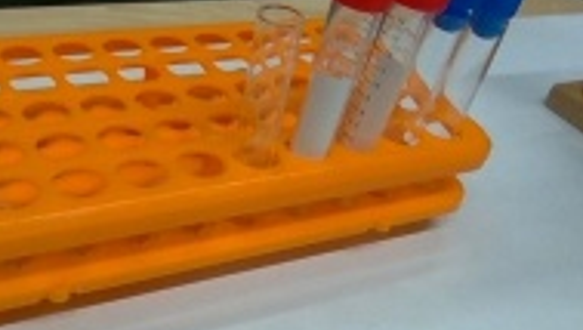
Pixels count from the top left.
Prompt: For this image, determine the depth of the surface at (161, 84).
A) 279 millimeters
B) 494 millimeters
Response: A)

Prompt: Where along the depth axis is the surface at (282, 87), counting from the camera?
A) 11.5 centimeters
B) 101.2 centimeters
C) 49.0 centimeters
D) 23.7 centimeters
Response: D)

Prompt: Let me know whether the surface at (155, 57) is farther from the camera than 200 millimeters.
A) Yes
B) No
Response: A)

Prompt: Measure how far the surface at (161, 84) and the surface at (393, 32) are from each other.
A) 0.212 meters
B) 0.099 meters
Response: B)

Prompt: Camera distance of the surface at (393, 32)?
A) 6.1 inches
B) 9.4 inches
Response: B)

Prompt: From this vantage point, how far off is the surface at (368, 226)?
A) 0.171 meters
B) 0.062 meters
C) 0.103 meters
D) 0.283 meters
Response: D)

